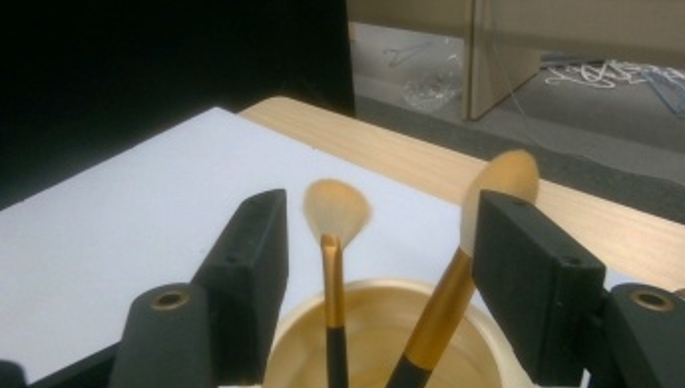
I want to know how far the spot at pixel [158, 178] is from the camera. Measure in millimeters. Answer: 463 mm
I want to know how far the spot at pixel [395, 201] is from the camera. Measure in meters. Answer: 0.380 m
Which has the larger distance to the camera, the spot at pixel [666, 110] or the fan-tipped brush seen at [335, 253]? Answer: The spot at pixel [666, 110]
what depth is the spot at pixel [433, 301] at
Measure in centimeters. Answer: 15.6 cm
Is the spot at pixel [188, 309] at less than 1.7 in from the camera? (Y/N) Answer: N
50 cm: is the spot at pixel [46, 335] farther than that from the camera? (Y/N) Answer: N
